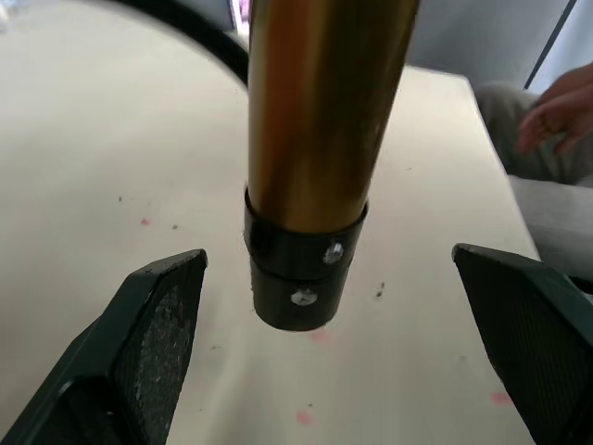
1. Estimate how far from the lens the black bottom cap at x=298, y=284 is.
3.5 inches
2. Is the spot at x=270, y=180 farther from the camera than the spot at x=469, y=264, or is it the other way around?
The spot at x=469, y=264
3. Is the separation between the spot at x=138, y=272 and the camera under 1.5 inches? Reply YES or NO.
NO
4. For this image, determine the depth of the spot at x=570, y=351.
2.4 inches
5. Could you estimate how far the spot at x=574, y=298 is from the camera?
2.6 inches
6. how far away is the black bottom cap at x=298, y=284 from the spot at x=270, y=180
1.1 inches
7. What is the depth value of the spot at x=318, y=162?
2.7 inches
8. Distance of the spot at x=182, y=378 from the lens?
3.2 inches
